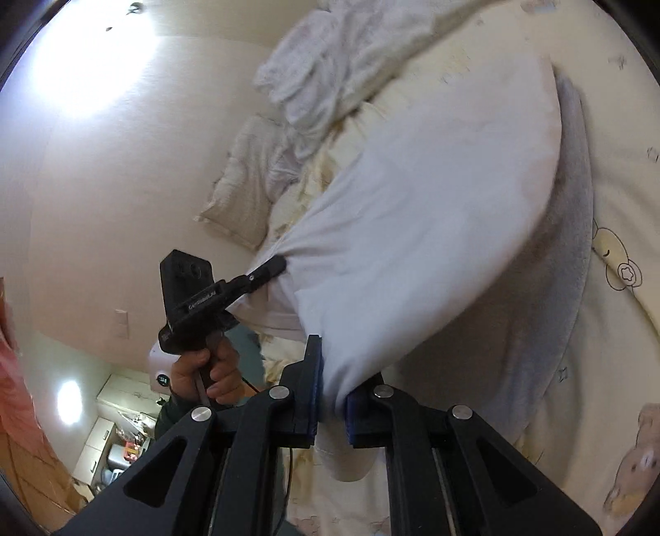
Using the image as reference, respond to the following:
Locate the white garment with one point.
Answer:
[412, 227]

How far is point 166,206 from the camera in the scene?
1.043 meters

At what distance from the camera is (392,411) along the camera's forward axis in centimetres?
7.1

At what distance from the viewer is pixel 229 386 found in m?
0.257

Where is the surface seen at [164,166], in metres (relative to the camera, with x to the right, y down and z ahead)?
(-0.852, -0.550, 1.006)

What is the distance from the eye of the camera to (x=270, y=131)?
3.303ft

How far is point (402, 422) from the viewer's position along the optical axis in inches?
2.55

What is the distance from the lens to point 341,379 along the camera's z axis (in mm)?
88

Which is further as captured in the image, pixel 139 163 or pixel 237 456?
pixel 139 163

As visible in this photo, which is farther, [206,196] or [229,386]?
[206,196]

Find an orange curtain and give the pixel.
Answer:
(16,371)

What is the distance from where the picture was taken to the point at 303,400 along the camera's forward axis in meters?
0.080

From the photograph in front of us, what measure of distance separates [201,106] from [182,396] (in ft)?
4.604

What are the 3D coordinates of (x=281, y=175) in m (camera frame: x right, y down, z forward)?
(-0.203, -0.398, 0.958)

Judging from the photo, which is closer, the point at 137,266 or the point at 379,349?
the point at 379,349

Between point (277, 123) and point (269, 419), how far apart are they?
4.229 feet

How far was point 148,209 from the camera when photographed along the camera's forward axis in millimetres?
1012

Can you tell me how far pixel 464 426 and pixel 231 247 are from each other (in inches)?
49.07

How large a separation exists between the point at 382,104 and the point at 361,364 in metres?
0.477

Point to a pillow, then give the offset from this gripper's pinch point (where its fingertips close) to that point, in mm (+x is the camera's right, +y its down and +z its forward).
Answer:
(243, 185), offset (-400, -441, 929)
